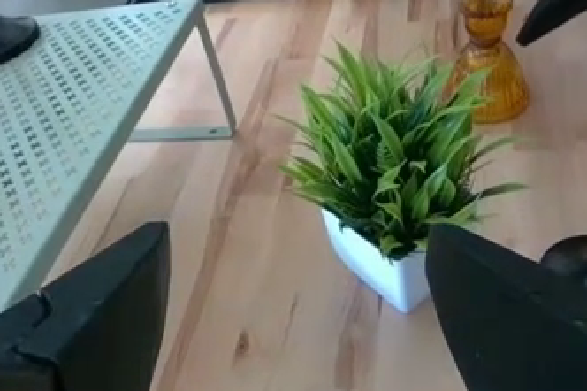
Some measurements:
Input: distance camera the plant at x=391, y=140
No need to be exact. Answer in a sentence.
Output: The depth of the plant at x=391, y=140 is 28 cm.
Input: Sideways and up-down adjustment to point the claw at the white pot at x=395, y=276? No need to be exact. Answer in a sentence.
Output: In the wrist camera view, aligning the jaws with the white pot at x=395, y=276 takes a move of 7 cm right and 12 cm down.
Input: How far do I need to slide sideways to line up with the plant at x=391, y=140? No need to be exact. Answer in a sentence.
Output: Measured sideways from the fingers, the position of the plant at x=391, y=140 is 6 cm right.
